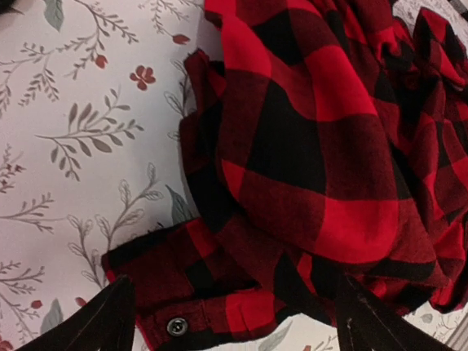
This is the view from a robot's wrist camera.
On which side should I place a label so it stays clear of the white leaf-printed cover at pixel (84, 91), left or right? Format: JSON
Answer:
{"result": "right"}
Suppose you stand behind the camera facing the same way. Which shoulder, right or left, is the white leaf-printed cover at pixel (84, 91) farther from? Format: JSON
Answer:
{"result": "right"}
